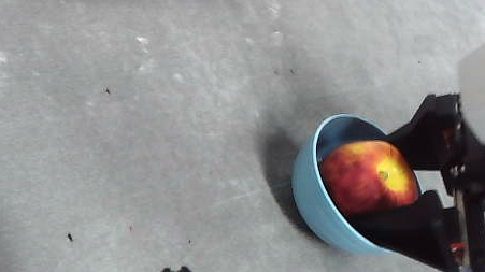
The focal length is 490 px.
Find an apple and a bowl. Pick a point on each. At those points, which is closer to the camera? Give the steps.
Apple: at (368, 177), depth ≈ 37.4 cm
Bowl: at (342, 129), depth ≈ 42.9 cm
Comparison: 37.4 < 42.9
Answer: apple
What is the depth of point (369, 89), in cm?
57.5
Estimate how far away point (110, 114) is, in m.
0.38
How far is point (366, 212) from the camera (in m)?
0.38
